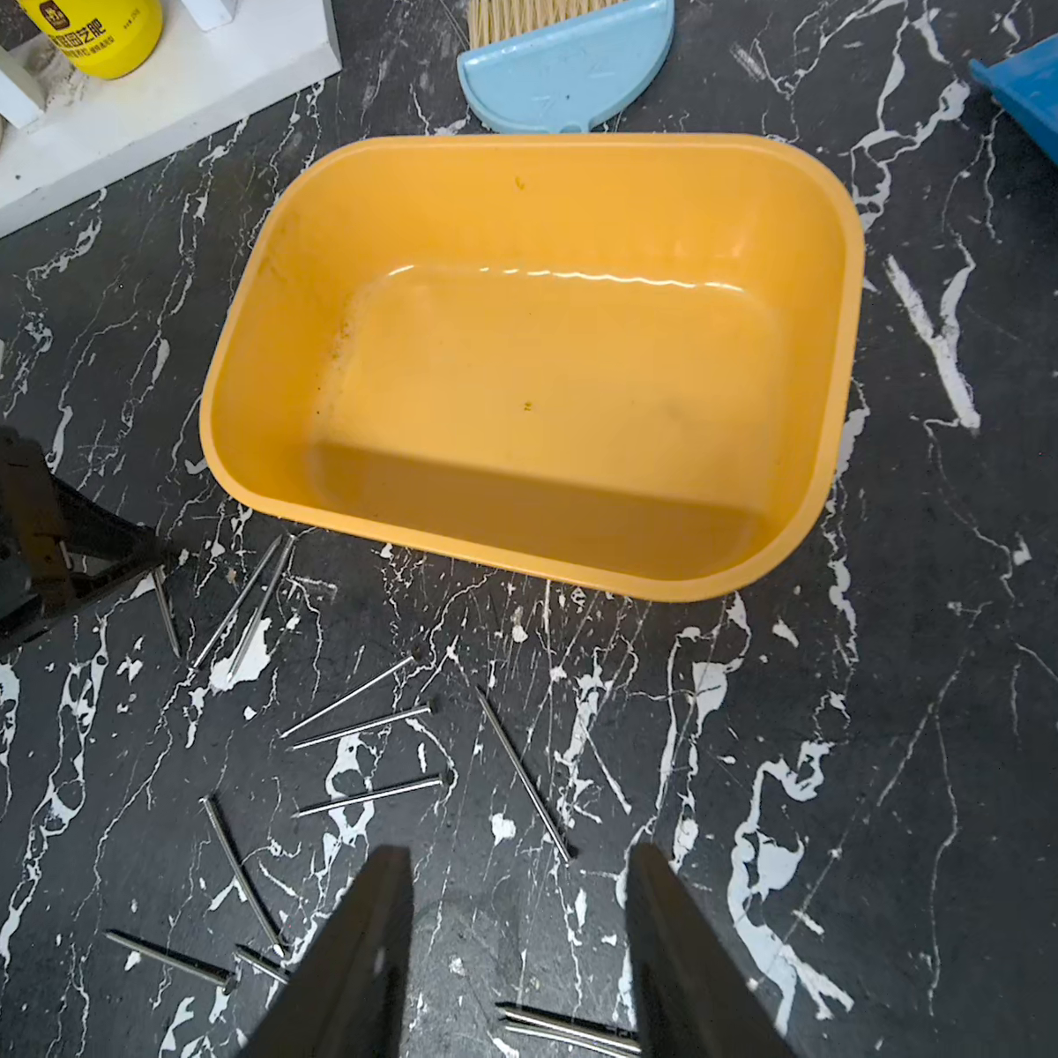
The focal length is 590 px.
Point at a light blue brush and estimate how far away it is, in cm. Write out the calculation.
Pixel: (562, 60)
Edge pixels: (458, 67), (659, 67)
Apparent size = 659 - 458 = 201 px
True size ≈ 11.8 cm
Depth = focal length · true size / apparent size = 590 · 11.8 / 201 = 34.6 cm
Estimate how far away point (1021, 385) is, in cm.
23.8
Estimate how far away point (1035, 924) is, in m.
0.20
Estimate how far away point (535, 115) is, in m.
0.33
